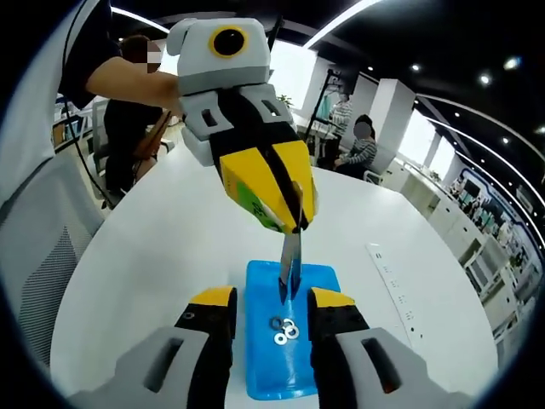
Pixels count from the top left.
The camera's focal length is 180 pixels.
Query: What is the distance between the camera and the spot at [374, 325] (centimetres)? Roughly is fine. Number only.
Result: 22
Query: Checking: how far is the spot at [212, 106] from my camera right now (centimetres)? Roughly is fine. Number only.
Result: 11
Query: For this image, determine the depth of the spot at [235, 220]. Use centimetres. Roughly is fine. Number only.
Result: 35
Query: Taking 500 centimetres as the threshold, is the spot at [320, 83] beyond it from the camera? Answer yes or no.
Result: No
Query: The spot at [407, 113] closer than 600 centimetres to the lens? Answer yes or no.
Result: Yes
